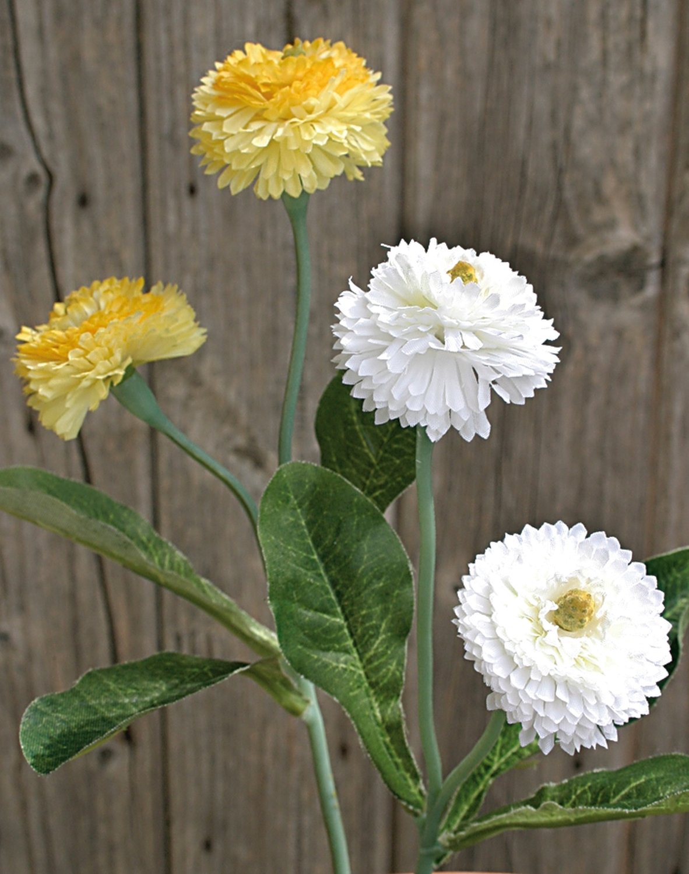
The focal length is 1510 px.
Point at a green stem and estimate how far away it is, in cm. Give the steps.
Pixel: (426, 611)
Endpoints: (421, 427), (429, 807)
Size in pixels = √((429 − 421)² + (807 − 427)²) = 380 px
Physical size ≈ 9.2 cm
Depth = focal length × physical size ÷ size in pixels = 1510 × 9.2 ÷ 380 = 36.6 cm
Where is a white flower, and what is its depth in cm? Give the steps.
Pixel: (565, 634)
Endpoints: (514, 534), (615, 739)
Size in pixels = √((615 − 514)² + (739 − 534)²) = 229 px
Physical size ≈ 5.0 cm
Depth = focal length × physical size ÷ size in pixels = 1510 × 5.0 ÷ 229 = 33.0 cm
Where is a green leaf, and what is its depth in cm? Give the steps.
Pixel: (343, 606)
Endpoints: (295, 462), (411, 809)
Size in pixels = √((411 − 295)² + (809 − 462)²) = 366 px
Physical size ≈ 9.4 cm
Depth = focal length × physical size ÷ size in pixels = 1510 × 9.4 ÷ 366 = 38.8 cm
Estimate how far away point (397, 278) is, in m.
0.334
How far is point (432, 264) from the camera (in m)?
0.341
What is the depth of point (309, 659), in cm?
38.1
